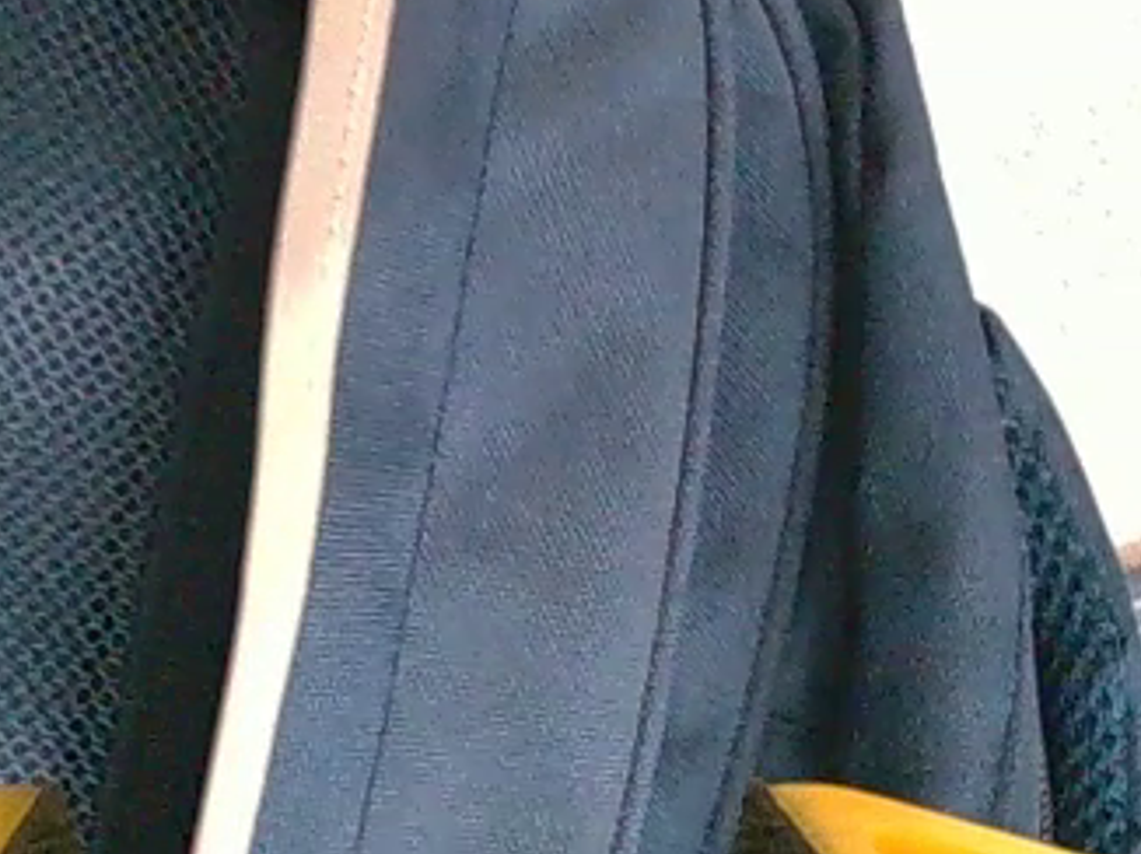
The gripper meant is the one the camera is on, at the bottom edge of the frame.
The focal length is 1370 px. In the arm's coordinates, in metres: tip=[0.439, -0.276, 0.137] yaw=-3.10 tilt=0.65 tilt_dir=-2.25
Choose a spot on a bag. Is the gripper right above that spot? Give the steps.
Bag: at (96, 141)
Where the gripper would land: (172, 696)
Error right in the picture ≈ -0.008 m
Error up in the picture ≈ 0.058 m
Picture right, in the arm's axes = (cos(yaw), sin(yaw)) = (cos(-3.10), sin(-3.10)) = (-0.999, -0.042)
Picture up, in the arm's axes = (-sin(yaw), cos(yaw)) = (0.042, -0.999)
Move = error right × picture right + error up × picture up = -0.008 × (-0.999, -0.042) + 0.058 × (0.042, -0.999) = (0.010, -0.058) m
Target = tip + move = (0.439, -0.276) + (0.010, -0.058) = (0.449, -0.334) m
Distance to move = √(0.010² + (-0.058)²) = 0.059 m
Lined up (within 0.02 m)? 0.059 ≥ 0.02, so no
